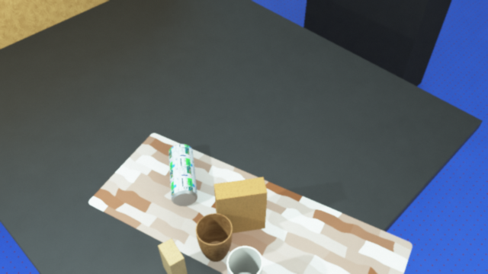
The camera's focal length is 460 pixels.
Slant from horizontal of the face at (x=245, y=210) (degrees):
90 degrees
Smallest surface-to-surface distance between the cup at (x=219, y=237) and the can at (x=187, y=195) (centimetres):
8.6cm
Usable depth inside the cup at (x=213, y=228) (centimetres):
8.0cm
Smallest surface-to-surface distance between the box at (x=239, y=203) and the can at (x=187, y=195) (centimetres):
5.5cm
